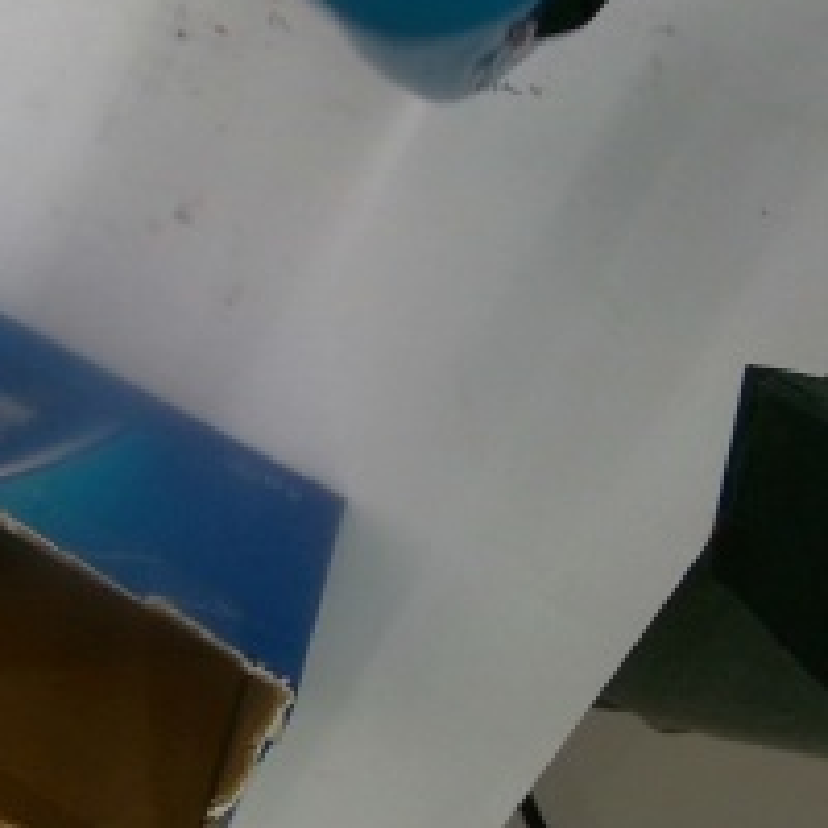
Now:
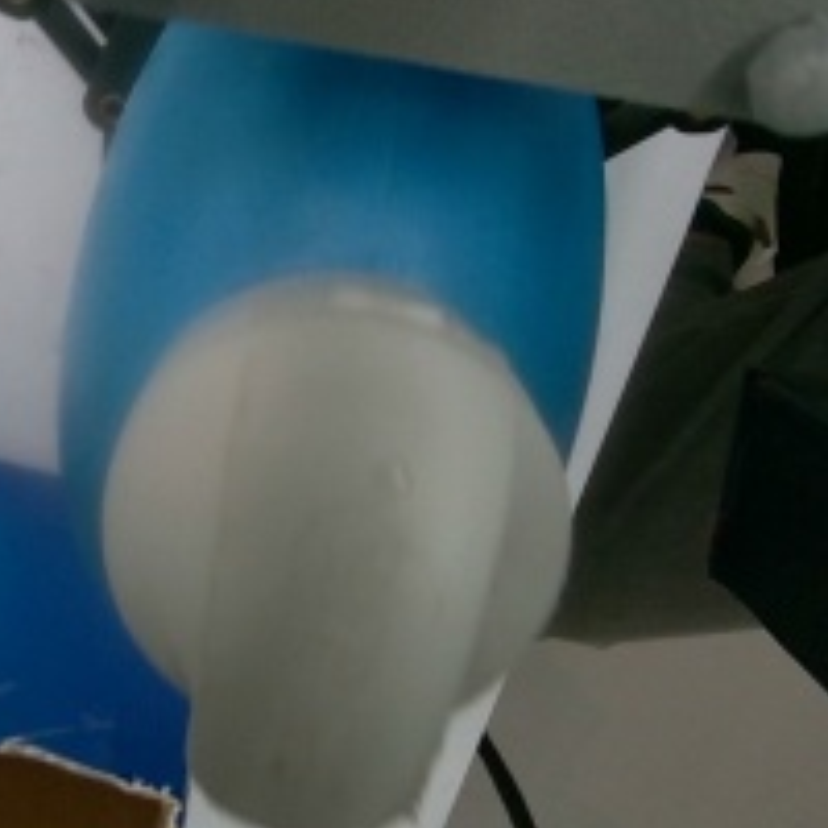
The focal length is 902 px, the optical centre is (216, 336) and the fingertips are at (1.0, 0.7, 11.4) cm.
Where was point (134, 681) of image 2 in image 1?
[262, 582]
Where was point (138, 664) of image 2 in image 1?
[265, 580]
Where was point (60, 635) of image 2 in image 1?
[199, 537]
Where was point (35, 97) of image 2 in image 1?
[270, 70]
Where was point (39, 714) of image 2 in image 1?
[179, 587]
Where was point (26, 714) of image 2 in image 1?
[168, 583]
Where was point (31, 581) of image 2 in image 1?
[177, 491]
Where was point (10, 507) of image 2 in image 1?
[163, 432]
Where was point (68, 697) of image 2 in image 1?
[204, 582]
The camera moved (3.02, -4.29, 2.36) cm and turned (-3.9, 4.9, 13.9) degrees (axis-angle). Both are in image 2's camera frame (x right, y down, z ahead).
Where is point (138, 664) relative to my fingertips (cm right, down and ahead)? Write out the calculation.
Same point in image 1: (265, 580)
Lens distortion: small
With the camera's turn undone = (265, 580) rotated by (3.9, -4.9, -13.9) degrees = (237, 506)
Parallax in y = 506 - 664 = -158 px
Pixels from centre = 506 - 336 = 170 px
Depth = (focal length * move down - pixels from centre * move ahead) / parallax = (902 * (-4.29) - 170 * 2.36) / (-158) = (-3869.58 - 401.2) / (-158) = -4270.78 / (-158) = 27.0 cm
Right of the camera = (x - centre x) * depth / focal length = (138 - 216) * 27.0 / 902 = -2.3 cm
Down from the camera = (y - centre y) * depth / focal length = (664 - 336) * 27.0 / 902 = 9.8 cm
From the fingertips = (right, down, depth) - fingertips = (-2.3, 9.8, 27.0) - (1.0, 0.7, 11.4) = (-3.3, 9.1, 15.6) cm
Is that point where the fingertips would close? no
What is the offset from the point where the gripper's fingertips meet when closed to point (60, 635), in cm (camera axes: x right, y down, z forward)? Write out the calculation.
Same point in image 1: (199, 537)
Lens distortion: small
With the camera's turn undone = (199, 537) rotated by (3.9, -4.9, -13.9) degrees = (164, 482)
Parallax in y = 482 - 635 = -153 px
Pixels from centre = 482 - 336 = 146 px
Depth = (focal length * move down - pixels from centre * move ahead) / parallax = (902 * (-4.29) - 146 * 2.36) / (-153) = (-3869.58 - 344.56) / (-153) = -4214.14 / (-153) = 27.5 cm
Right of the camera = (x - centre x) * depth / focal length = (60 - 216) * 27.5 / 902 = -4.8 cm
Down from the camera = (y - centre y) * depth / focal length = (635 - 336) * 27.5 / 902 = 9.1 cm
From the fingertips = (right, down, depth) - fingertips = (-4.8, 9.1, 27.5) - (1.0, 0.7, 11.4) = (-5.8, 8.4, 16.1) cm
Is that point where the fingertips would close? no
